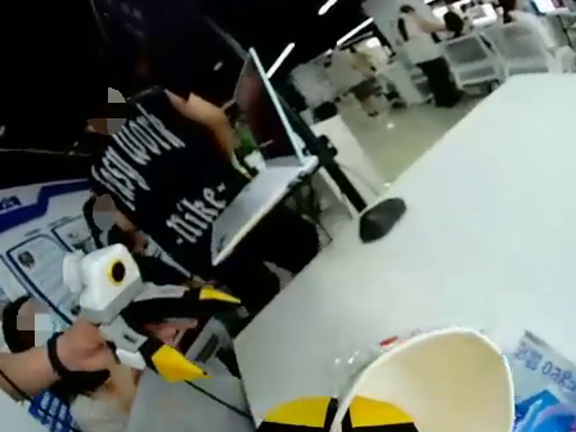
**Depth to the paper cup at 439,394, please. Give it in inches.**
3.8 in

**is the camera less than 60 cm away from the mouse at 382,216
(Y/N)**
Y

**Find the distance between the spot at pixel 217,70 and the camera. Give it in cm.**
419.1 cm

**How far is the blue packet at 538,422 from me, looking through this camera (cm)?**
8.0 cm

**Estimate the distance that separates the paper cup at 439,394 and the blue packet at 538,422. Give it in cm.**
9.9 cm

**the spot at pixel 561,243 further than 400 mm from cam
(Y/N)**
N

